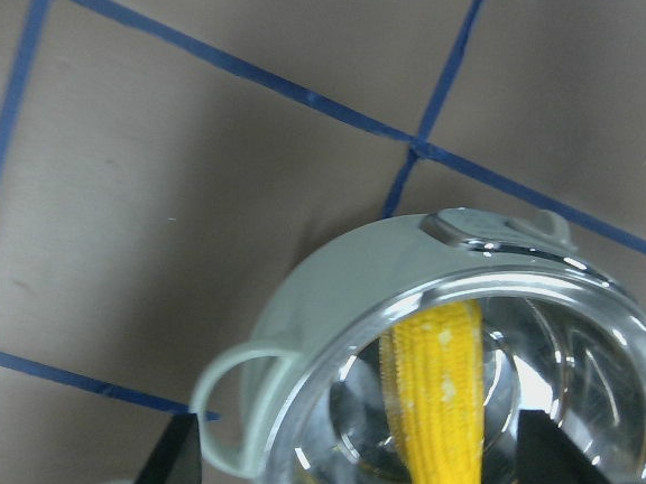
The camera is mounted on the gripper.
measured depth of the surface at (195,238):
35 centimetres
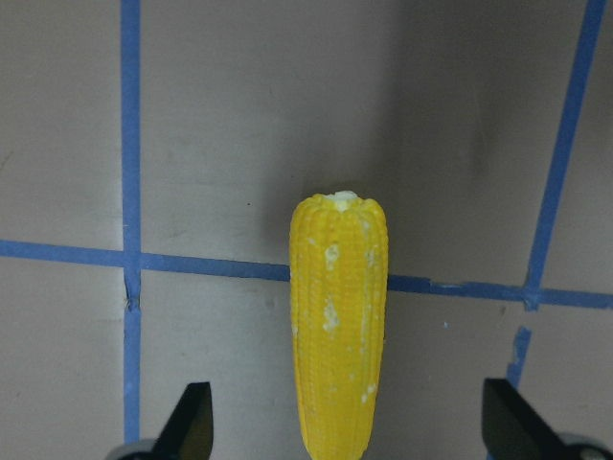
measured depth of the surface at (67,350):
27 centimetres
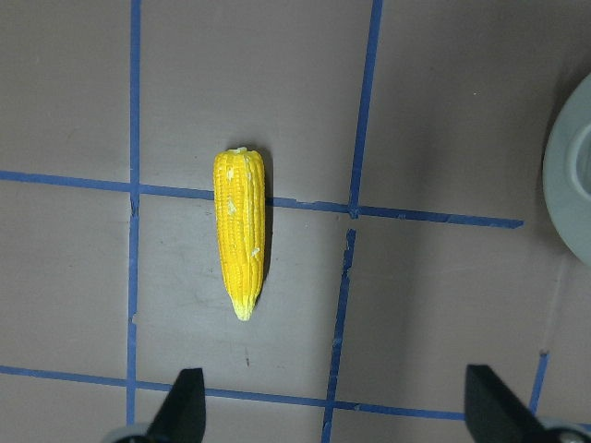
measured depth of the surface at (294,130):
45 centimetres
